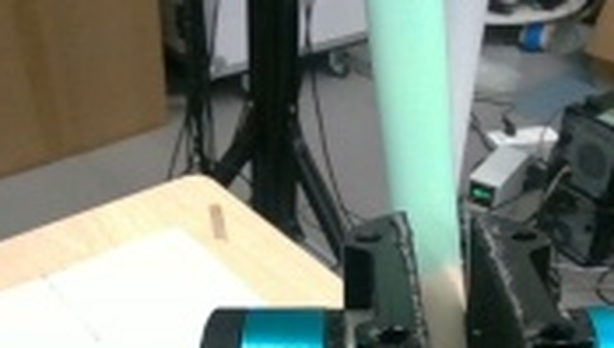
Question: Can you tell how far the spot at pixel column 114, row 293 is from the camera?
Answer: 66.9 centimetres.

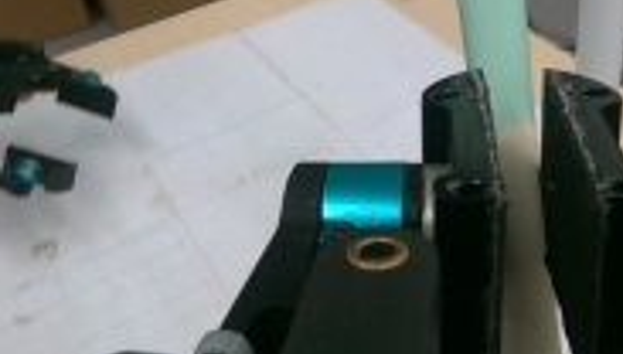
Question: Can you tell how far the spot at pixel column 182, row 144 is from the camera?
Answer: 56.6 centimetres.

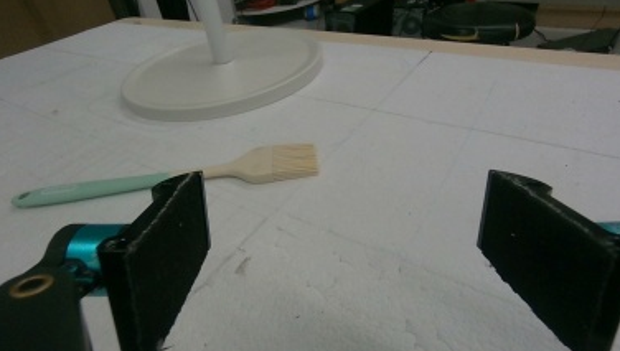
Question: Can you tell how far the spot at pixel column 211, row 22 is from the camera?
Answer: 34.7 centimetres.

